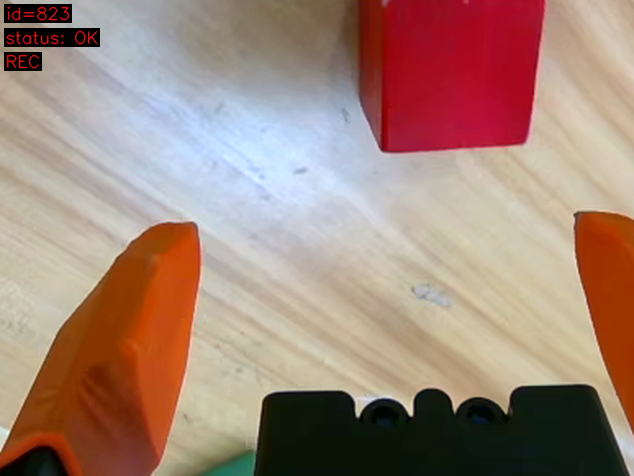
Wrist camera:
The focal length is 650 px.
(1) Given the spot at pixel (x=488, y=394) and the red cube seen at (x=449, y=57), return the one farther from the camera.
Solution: The spot at pixel (x=488, y=394)
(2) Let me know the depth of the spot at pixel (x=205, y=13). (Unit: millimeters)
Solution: Around 182 millimetres
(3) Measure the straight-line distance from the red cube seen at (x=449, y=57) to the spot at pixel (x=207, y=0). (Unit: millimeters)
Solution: Around 73 millimetres
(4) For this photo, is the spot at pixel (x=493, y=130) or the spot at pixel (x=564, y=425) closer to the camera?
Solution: The spot at pixel (x=564, y=425)
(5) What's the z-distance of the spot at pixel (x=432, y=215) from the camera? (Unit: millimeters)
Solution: Around 223 millimetres
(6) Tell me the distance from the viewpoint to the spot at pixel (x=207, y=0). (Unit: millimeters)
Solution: Around 180 millimetres
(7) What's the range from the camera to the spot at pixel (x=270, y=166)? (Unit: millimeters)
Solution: Around 208 millimetres
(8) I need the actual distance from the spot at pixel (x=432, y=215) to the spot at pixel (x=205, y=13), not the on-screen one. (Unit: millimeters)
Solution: Around 99 millimetres
